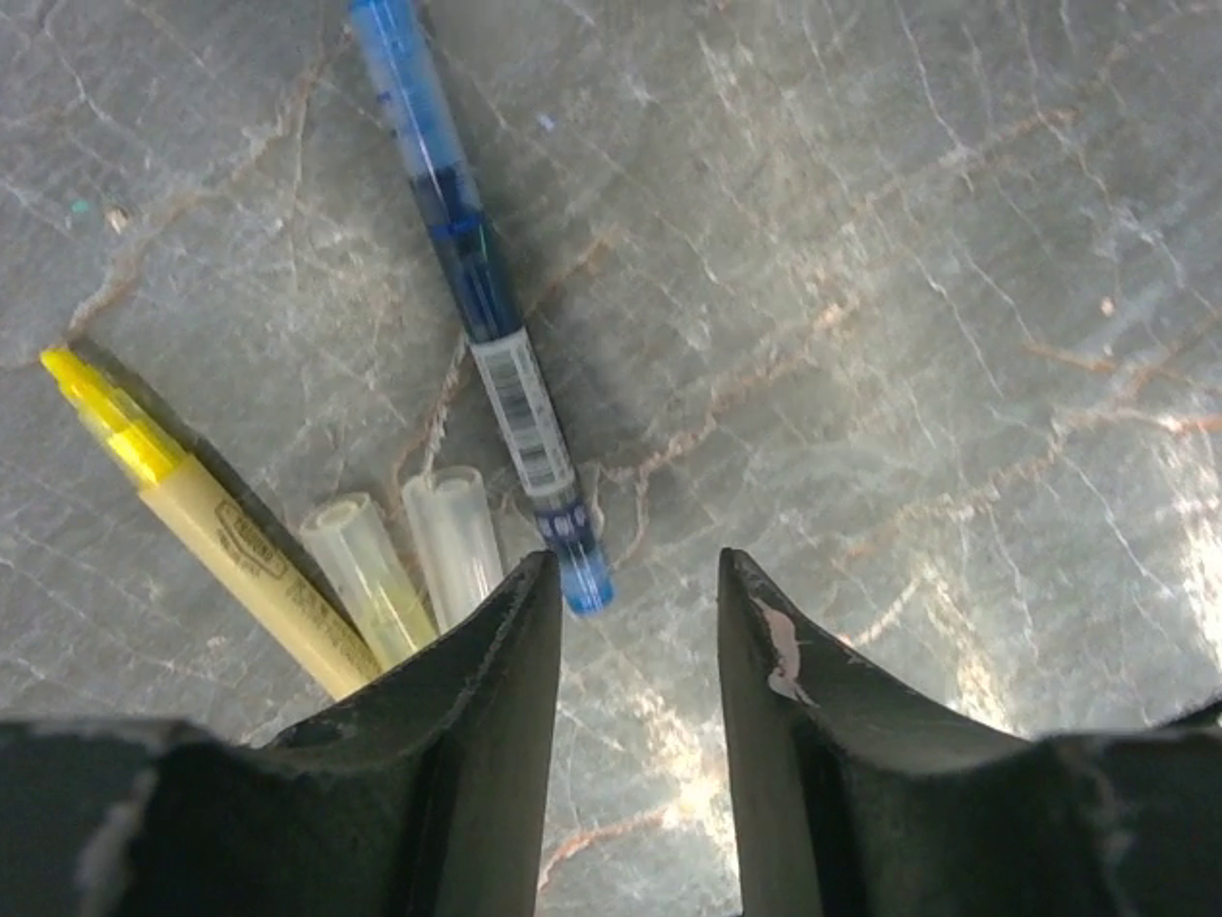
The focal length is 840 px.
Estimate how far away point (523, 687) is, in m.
0.100
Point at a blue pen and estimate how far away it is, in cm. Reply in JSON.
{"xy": [584, 565], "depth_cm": 16.0}
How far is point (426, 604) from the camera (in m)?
0.163
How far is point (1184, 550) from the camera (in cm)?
18.8
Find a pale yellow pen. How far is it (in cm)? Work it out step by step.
Location: (192, 503)
Endpoints: (181, 541), (229, 495)
Span in pixels = √((229 − 181)² + (541 − 495)²) = 66 px
Actual span ≈ 1.1 cm
Depth = focal length × actual span / span in pixels = 840 × 1.1 / 66 = 14.0 cm
